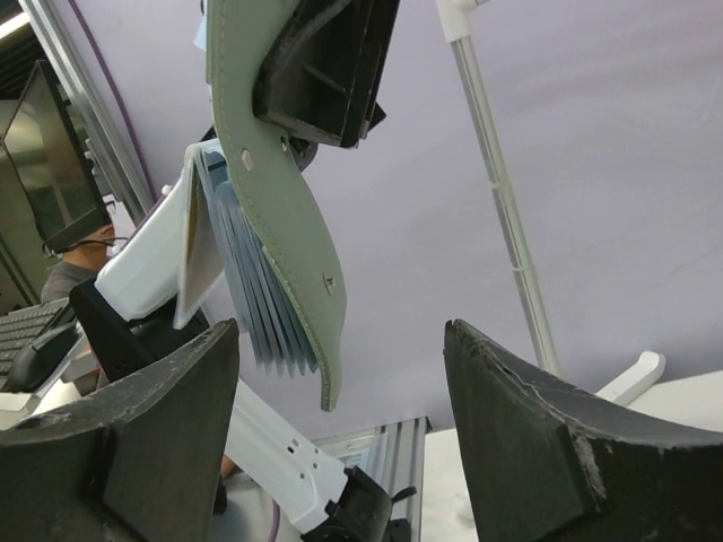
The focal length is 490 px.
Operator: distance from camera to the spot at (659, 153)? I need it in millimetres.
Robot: 622 mm or so.
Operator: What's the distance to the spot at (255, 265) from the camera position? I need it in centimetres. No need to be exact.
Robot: Looks like 15 cm.
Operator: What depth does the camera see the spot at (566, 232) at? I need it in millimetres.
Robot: It's about 674 mm away.
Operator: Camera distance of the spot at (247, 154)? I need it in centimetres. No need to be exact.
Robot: 15 cm or so.
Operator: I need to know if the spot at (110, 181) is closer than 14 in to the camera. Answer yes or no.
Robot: no
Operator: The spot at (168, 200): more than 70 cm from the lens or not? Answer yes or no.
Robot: no
